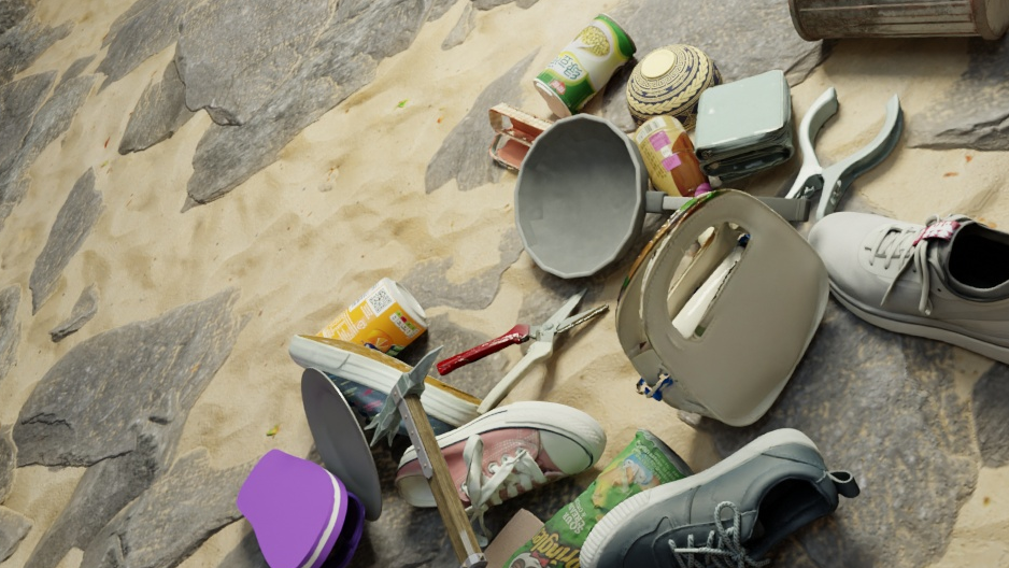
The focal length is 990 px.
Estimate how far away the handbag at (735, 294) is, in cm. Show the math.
Edge pixels: (771, 207), (664, 403)
Actual size across the view ≈ 19.9 cm
Size in pixels = √((771 - 664)² + (403 - 207)²) = 223 px
Depth = focal length × actual size / size in pixels = 990 × 19.9 / 223 = 88.3 cm
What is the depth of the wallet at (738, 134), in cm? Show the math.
Edge pixels: (693, 142), (792, 114)
Actual size across the view ≈ 10.9 cm
Size in pixels = √((792 - 693)² + (142 - 114)²) = 103 px
Depth = focal length × actual size / size in pixels = 990 × 10.9 / 103 = 104.8 cm
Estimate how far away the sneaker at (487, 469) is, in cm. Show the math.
Edge pixels: (406, 502), (590, 415)
Actual size across the view ≈ 20.0 cm
Size in pixels = √((590 - 406)² + (502 - 415)²) = 204 px
Depth = focal length × actual size / size in pixels = 990 × 20.0 / 204 = 97.1 cm
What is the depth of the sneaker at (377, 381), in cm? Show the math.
Edge pixels: (292, 335), (468, 422)
Actual size across the view ≈ 21.3 cm
Size in pixels = √((468 - 292)² + (422 - 335)²) = 196 px
Depth = focal length × actual size / size in pixels = 990 × 21.3 / 196 = 107.6 cm
